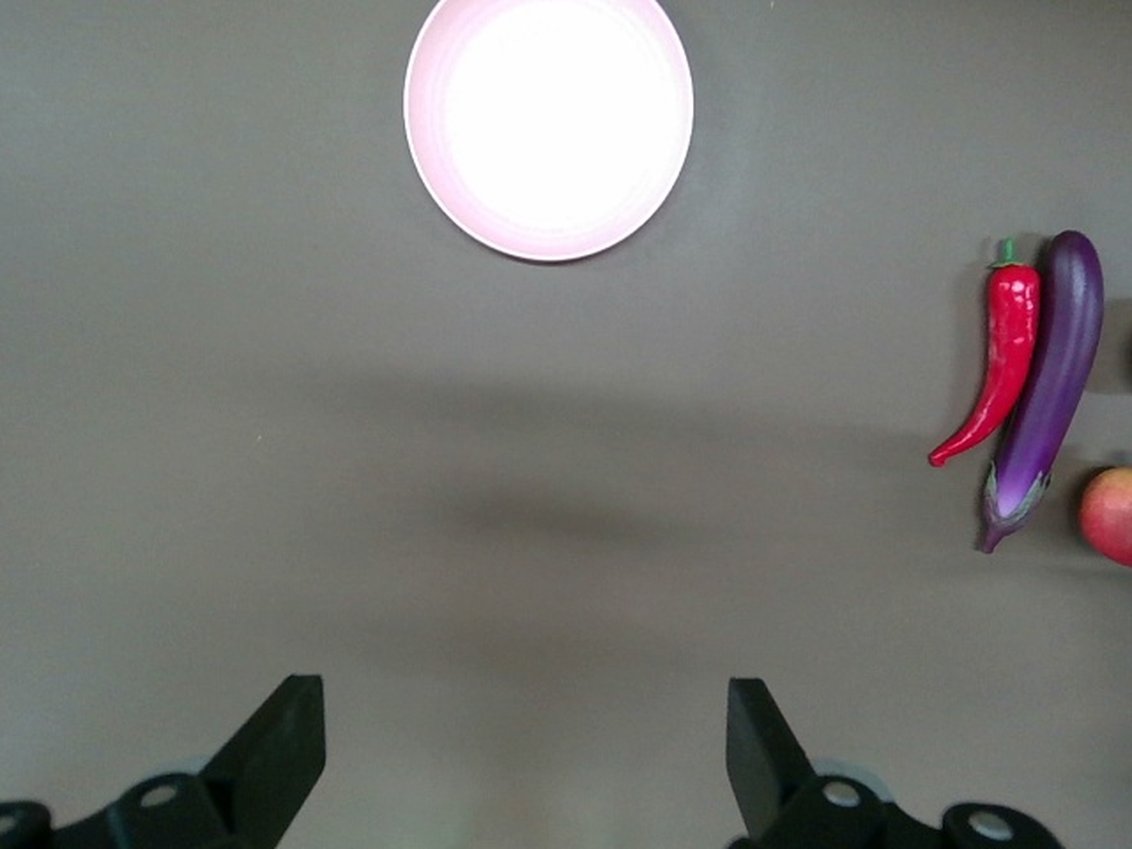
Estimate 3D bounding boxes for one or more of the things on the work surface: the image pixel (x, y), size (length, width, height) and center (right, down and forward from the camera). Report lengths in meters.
1. purple eggplant: [1072, 294], [0.238, 0.043, 0.038], [0.354, -0.020, 0.512] m
2. red chili pepper: [1012, 289], [0.170, 0.046, 0.026], [0.319, -0.048, 0.512] m

